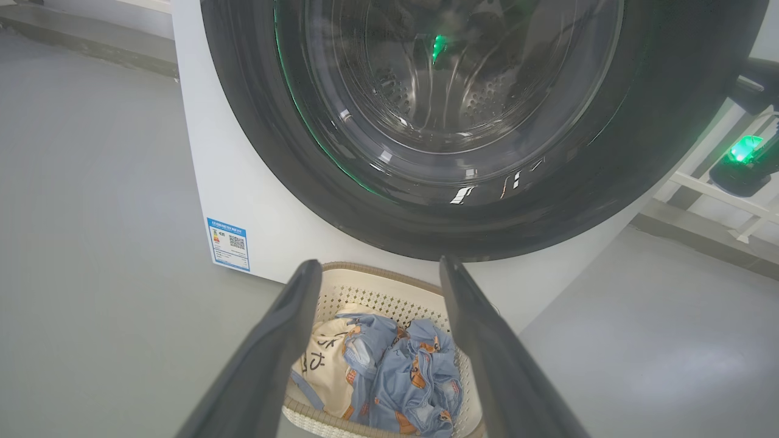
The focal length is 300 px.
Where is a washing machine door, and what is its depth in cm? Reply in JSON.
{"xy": [638, 152], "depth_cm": 28.8}
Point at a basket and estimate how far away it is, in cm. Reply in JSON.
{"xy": [377, 291], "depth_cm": 51.6}
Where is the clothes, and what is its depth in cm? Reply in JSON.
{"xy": [401, 371], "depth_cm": 43.0}
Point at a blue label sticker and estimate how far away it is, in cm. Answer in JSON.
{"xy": [229, 243], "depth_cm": 51.9}
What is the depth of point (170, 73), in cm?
117.4
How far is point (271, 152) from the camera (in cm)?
36.1
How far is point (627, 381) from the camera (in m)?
0.636
